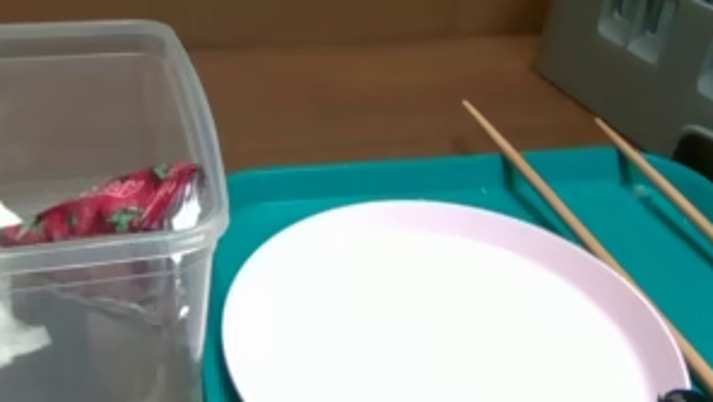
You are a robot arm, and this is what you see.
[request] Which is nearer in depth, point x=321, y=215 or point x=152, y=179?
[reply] Point x=152, y=179
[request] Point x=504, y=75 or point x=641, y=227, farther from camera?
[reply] Point x=504, y=75
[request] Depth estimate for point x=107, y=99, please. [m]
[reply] 0.382 m
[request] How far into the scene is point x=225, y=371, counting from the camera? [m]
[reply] 0.322 m
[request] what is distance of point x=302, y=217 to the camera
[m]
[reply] 0.426 m
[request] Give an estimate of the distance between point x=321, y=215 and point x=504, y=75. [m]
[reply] 0.283 m
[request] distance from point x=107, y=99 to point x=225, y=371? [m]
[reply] 0.152 m
